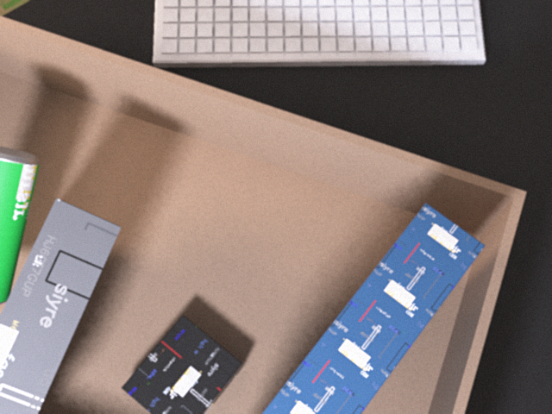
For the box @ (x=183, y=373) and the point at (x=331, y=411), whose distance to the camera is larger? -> box @ (x=183, y=373)
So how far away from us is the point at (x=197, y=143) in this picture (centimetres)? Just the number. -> 83.3
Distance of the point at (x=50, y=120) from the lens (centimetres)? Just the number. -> 84.0
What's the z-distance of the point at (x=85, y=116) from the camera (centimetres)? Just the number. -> 84.2
